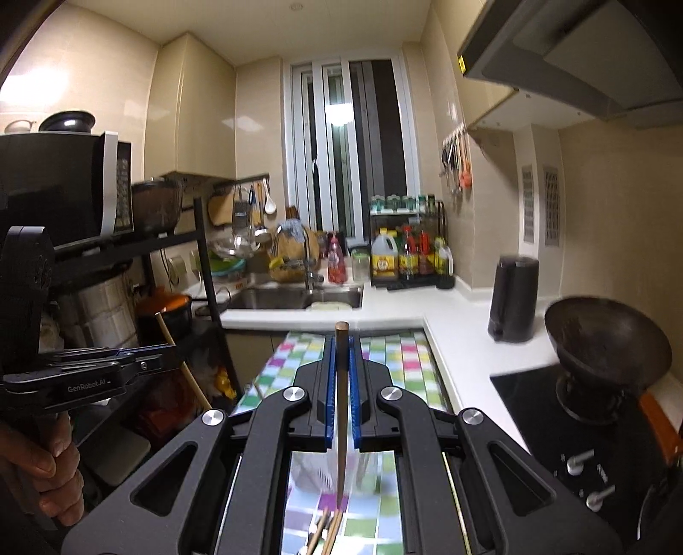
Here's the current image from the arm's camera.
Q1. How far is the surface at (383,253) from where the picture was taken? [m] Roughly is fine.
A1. 1.26 m

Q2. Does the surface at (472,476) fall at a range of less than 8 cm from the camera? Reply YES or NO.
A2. YES

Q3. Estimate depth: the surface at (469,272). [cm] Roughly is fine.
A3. 98 cm

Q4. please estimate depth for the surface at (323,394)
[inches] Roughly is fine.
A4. 3 in

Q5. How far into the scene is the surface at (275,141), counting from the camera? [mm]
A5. 1343 mm

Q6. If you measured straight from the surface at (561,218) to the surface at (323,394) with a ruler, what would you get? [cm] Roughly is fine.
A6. 107 cm

